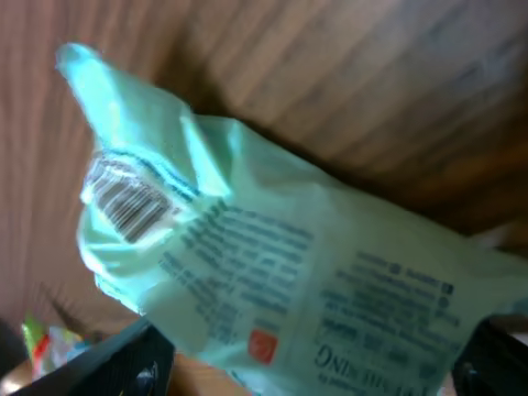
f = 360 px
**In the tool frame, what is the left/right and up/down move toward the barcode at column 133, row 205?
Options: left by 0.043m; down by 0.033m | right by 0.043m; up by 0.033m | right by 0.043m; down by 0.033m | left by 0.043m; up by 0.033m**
left by 0.043m; up by 0.033m

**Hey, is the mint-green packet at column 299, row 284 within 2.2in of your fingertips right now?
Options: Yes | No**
Yes

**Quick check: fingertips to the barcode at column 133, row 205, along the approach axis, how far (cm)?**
0.6cm

